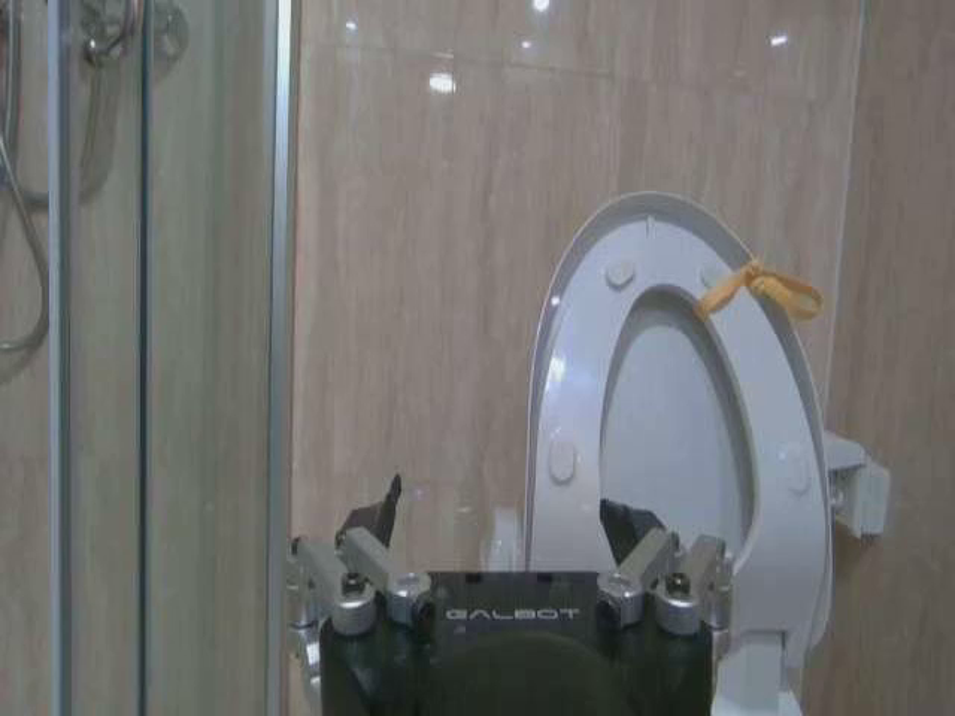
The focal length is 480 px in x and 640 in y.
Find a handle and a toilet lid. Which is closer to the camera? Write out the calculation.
Handle: at (100, 51), depth ≈ 47.0 cm
Toilet lid: at (672, 413), depth ≈ 67.7 cm
Comparison: 47.0 < 67.7
Answer: handle
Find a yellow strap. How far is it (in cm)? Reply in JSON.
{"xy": [797, 297], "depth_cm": 63.8}
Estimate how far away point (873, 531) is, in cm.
84.7
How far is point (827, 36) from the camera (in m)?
0.938
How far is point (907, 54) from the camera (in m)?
0.841
